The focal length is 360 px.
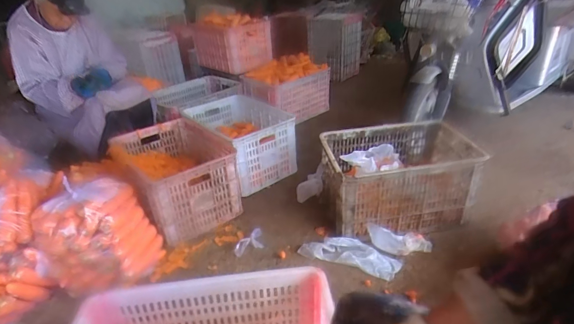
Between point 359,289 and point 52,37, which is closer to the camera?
point 359,289

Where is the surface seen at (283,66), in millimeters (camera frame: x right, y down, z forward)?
(-23, -603, 2244)

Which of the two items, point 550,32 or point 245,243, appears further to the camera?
point 550,32

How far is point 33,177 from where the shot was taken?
1.412 meters

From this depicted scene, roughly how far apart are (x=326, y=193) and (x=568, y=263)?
1.207 meters

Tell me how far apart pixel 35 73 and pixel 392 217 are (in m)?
1.618

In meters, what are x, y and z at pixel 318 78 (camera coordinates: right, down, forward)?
(0.210, -0.558, 2.373)

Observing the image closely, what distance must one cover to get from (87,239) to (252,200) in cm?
76.6

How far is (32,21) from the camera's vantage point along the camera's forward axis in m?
1.528

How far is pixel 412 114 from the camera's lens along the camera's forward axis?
1826 millimetres

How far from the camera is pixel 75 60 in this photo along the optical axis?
1689 millimetres

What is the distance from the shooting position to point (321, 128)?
101.44 inches

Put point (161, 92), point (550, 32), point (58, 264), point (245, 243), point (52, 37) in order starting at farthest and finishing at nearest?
point (161, 92) > point (550, 32) > point (52, 37) > point (245, 243) > point (58, 264)

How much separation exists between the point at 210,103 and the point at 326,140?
906 millimetres

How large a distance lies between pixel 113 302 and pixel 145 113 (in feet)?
3.833

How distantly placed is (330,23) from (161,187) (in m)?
1.565

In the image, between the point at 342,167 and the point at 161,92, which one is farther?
the point at 161,92

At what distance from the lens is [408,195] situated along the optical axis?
129.2 centimetres

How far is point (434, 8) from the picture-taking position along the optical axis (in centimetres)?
147.0

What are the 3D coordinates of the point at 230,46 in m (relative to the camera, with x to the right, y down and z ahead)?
(-0.371, -0.761, 2.343)

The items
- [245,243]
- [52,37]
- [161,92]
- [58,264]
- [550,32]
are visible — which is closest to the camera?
[58,264]

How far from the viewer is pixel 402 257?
128.4cm

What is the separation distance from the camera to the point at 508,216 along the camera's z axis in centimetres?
140.4
